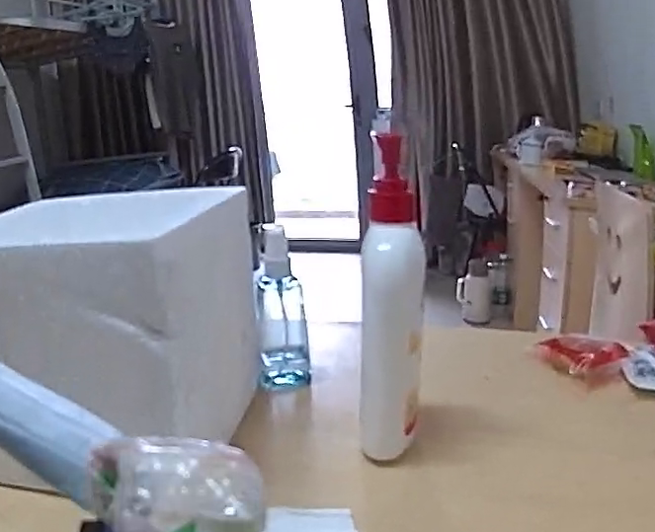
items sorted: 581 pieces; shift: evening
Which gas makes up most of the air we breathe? Nitrogen
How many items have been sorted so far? 581 pieces have been sorted so far.
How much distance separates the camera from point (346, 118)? about 3.87 m
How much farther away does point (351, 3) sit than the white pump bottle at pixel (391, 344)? about 3.29 m
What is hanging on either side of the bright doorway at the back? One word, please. Curtains
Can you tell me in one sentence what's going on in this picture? A tabletop with bottles, a white foam box and some small packets stands in a lived-in room with a bunk bed, long curtains and a bright glass door.
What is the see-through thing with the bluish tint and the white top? It's a clear spray or pump bottle with some liquid in it.
